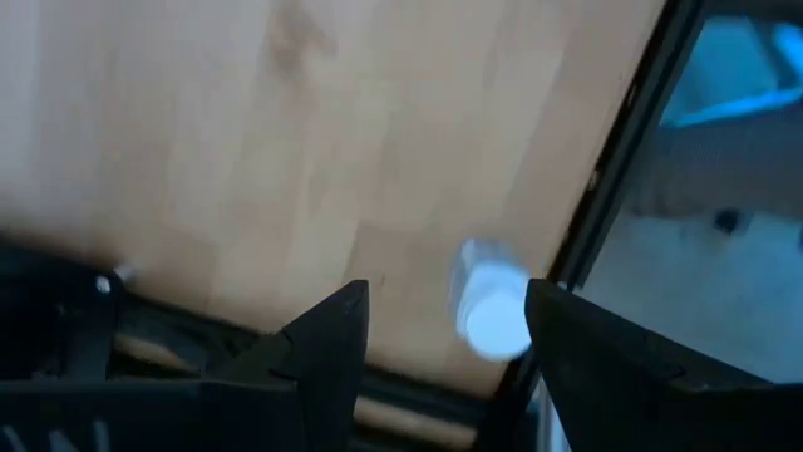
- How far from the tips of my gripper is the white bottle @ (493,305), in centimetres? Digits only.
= 14.3
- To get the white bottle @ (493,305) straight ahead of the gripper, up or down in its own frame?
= down
